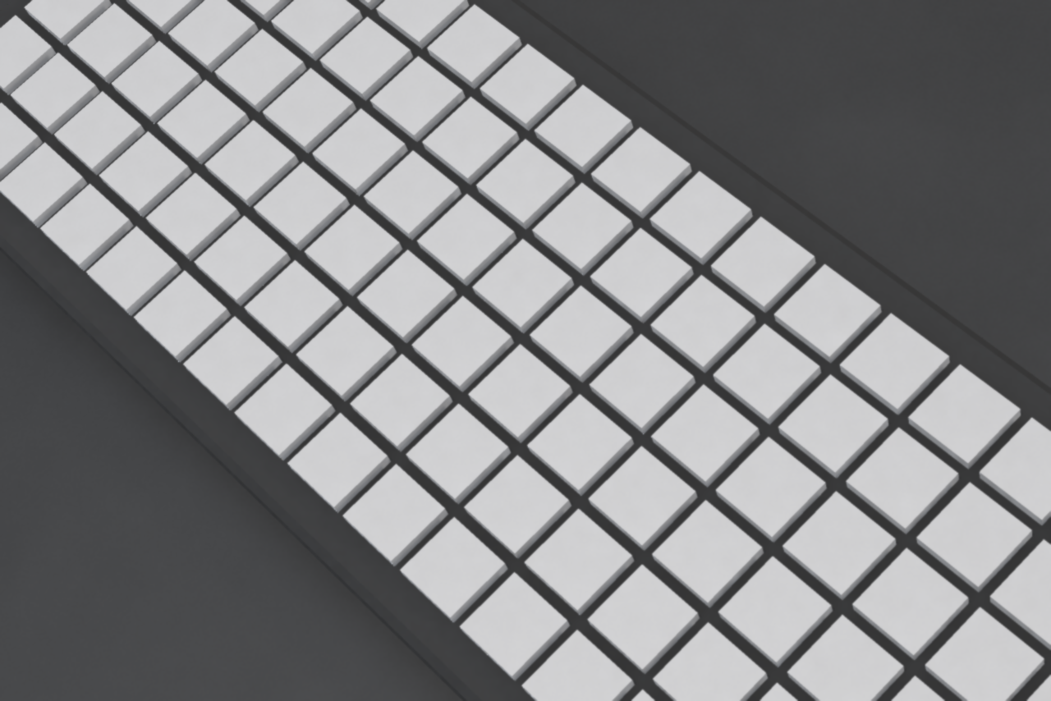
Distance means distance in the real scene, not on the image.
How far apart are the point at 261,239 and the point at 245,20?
65mm

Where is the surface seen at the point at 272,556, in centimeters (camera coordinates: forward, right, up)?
(48.2, -5.7, -4.6)

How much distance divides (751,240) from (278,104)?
123 millimetres

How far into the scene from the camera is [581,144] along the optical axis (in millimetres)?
495

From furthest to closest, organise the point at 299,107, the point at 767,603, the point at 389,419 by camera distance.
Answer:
the point at 299,107 → the point at 389,419 → the point at 767,603

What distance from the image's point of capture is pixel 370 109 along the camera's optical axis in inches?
20.32

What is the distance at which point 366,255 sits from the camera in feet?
1.62

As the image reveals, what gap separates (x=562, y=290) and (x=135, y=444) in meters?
0.11

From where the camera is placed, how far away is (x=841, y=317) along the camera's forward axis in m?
0.46

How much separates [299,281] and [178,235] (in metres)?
0.04

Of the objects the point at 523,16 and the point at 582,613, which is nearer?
the point at 582,613

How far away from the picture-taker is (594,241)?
48.2 centimetres

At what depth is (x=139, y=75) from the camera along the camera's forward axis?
1.747 ft

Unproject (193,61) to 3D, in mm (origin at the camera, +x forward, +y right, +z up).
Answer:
(535, -82, 72)

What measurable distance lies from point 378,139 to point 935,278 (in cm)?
13.3

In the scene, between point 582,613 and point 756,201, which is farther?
point 756,201

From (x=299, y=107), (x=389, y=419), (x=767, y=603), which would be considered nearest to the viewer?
(x=767, y=603)

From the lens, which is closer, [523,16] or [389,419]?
[389,419]

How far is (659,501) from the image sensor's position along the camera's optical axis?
44.9 centimetres

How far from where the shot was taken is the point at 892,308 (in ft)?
1.51

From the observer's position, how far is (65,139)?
1.732 feet

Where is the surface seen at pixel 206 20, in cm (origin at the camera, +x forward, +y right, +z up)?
(53.6, -7.9, 8.2)

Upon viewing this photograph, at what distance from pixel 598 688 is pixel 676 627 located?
0.78 inches
